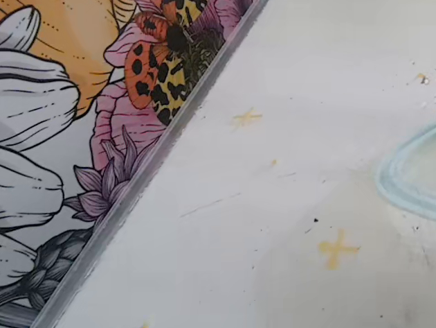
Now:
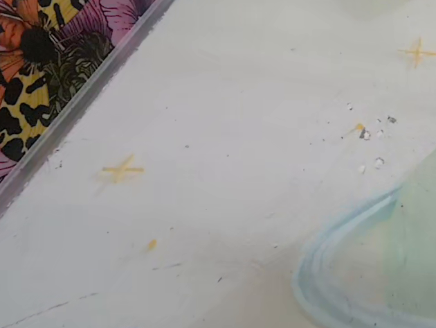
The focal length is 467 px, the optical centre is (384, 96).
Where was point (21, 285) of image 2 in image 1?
[189, 192]
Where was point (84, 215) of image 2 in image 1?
[224, 148]
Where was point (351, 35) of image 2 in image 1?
[411, 9]
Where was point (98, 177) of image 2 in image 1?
[230, 123]
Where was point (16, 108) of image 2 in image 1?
[165, 85]
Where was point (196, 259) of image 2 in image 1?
[305, 171]
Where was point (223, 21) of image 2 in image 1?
[309, 9]
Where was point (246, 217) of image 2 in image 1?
[338, 142]
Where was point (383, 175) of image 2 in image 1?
out of view
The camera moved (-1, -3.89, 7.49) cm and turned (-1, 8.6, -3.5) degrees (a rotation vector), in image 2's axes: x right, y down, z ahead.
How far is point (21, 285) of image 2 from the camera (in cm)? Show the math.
Same point in image 1: (189, 192)
Lens distortion: small, but non-square pixels can throw off triangulation
Depth by eye ≈ 22.6 cm
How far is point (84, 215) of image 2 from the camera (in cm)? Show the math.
Same point in image 1: (224, 148)
Lens distortion: small, but non-square pixels can throw off triangulation
Depth by eye ≈ 25.3 cm
